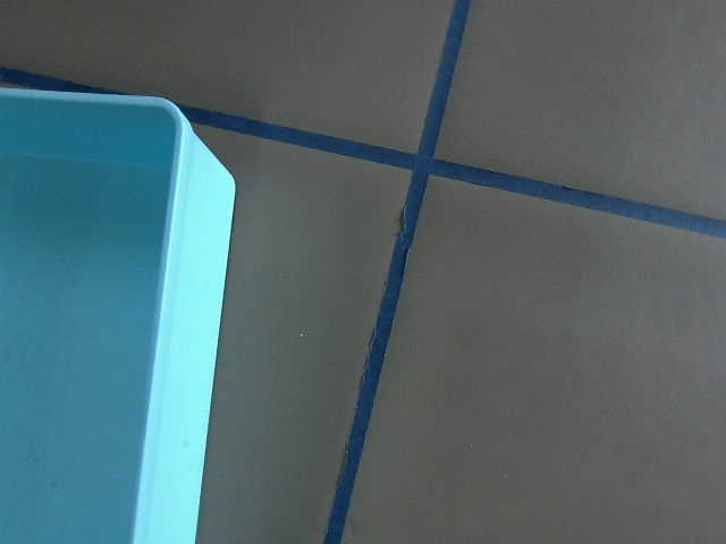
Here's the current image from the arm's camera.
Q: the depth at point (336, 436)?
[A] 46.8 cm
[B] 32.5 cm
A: [B]
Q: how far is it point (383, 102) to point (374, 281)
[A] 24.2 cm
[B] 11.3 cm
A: [B]
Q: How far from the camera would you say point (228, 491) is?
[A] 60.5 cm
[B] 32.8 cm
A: [B]
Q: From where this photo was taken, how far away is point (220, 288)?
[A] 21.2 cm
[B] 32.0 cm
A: [B]
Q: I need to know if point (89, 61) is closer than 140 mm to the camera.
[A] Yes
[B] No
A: [B]
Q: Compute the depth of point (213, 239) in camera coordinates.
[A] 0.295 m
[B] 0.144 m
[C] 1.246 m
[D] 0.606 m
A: [A]
